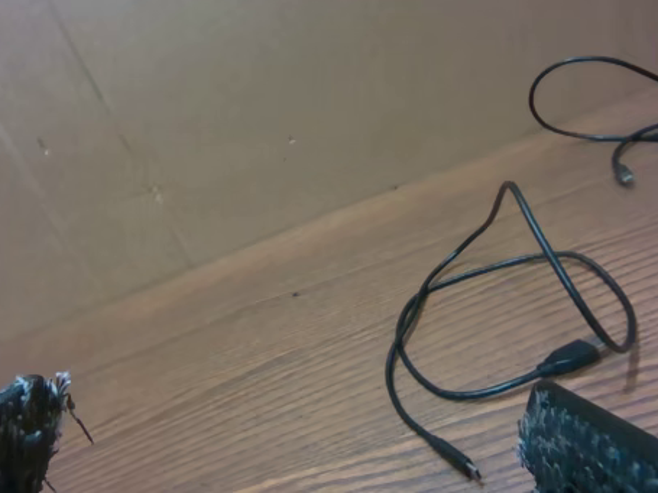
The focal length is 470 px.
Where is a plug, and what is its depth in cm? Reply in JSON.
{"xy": [577, 354], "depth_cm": 28.5}
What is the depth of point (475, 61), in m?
0.56
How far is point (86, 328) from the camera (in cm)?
62.4
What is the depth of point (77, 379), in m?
0.52
